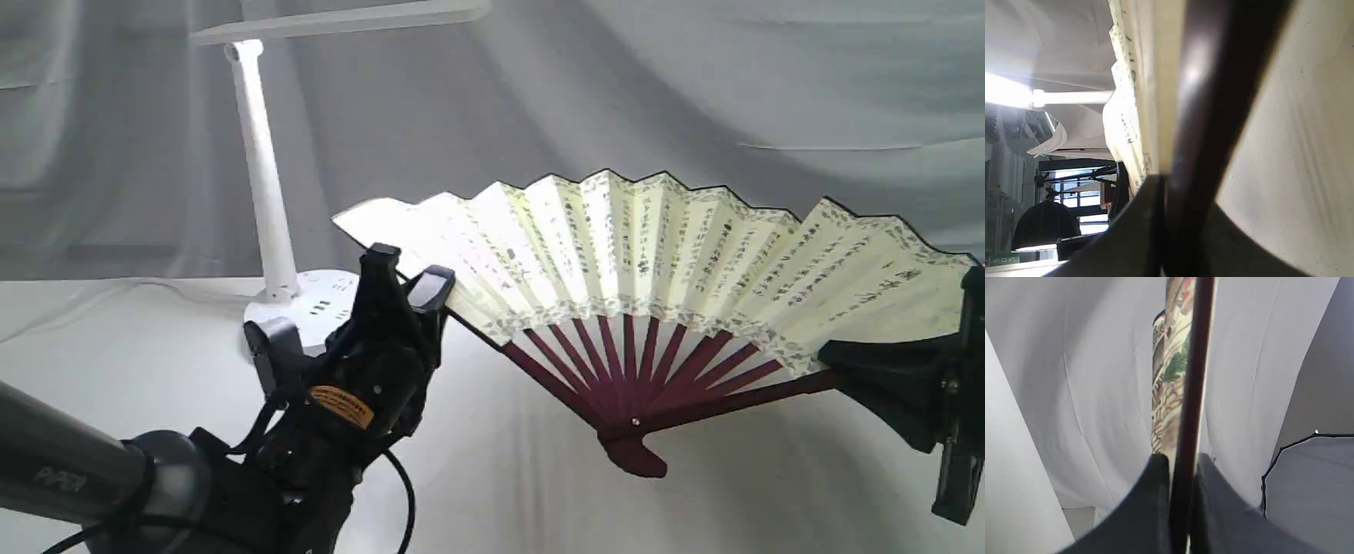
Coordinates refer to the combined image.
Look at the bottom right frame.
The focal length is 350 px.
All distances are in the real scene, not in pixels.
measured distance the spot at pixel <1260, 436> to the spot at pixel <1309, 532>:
3 ft
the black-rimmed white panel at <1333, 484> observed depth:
9 ft
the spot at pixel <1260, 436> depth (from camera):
6 ft
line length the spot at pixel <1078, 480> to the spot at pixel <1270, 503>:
5 ft
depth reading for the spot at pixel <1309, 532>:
8 ft
